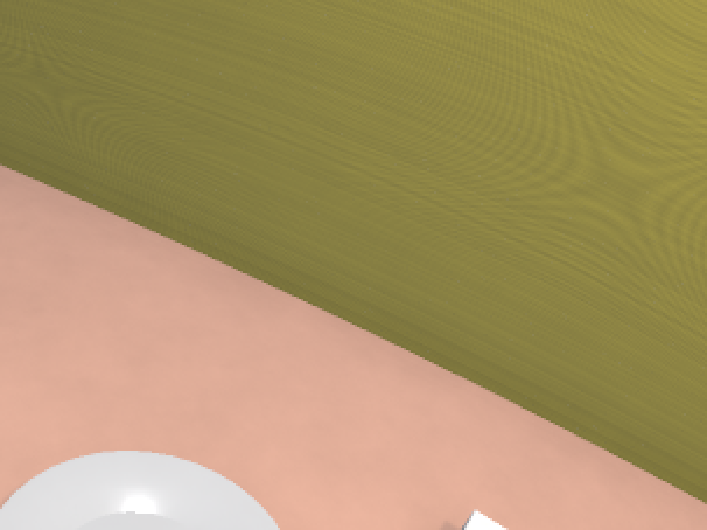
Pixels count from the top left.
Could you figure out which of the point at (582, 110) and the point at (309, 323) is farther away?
the point at (309, 323)
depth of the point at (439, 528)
roughly 19.7 inches
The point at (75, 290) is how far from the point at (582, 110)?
roughly 17.8 inches
